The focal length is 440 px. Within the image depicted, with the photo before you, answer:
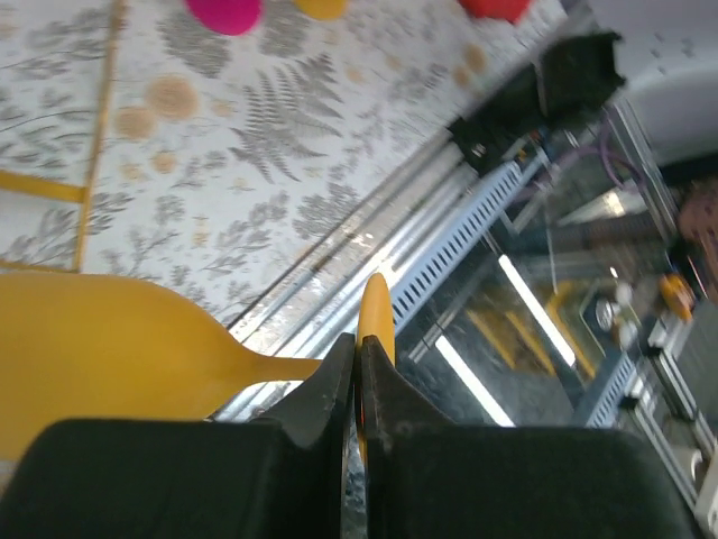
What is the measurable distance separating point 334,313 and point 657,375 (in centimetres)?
62.2

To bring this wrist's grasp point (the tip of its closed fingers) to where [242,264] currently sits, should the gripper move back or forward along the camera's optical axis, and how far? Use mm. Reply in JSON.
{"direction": "forward", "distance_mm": 249}

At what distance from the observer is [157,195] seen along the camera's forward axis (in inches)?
14.38

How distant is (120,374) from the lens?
0.16m

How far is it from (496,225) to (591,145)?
266 mm

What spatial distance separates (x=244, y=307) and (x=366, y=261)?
13.8 cm

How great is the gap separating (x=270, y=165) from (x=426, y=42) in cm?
26.6

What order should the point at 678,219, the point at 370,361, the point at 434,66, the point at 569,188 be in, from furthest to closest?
the point at 678,219, the point at 569,188, the point at 434,66, the point at 370,361

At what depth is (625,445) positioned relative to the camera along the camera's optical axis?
0.108ft

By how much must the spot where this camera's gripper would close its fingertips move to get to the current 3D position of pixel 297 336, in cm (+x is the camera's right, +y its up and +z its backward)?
(-5.7, -4.0, -27.2)

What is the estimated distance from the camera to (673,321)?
779 mm

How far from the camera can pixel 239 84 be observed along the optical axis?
0.41 metres

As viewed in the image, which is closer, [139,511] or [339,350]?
[139,511]

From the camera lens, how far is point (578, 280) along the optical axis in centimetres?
64.8

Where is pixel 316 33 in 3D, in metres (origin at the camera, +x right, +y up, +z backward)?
(-0.046, 0.252, -0.449)

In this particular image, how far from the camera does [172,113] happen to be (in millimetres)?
374

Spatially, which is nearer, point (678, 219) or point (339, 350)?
point (339, 350)

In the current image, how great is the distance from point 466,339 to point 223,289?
293 millimetres

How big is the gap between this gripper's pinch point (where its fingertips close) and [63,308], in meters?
0.11

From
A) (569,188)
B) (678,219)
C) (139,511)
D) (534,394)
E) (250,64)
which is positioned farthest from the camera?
(678,219)

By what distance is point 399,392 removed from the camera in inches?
3.44

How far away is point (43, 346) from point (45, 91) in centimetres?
27.1

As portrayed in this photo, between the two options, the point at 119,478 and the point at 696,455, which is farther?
the point at 696,455

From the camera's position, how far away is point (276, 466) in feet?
0.12

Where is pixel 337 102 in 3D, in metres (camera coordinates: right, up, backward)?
(-0.026, 0.181, -0.457)

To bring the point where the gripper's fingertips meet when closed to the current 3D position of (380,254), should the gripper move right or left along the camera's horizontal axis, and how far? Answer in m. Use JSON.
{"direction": "right", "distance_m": 0.025}

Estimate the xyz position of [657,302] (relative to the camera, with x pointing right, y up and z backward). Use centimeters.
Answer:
(52.3, -4.8, -76.0)
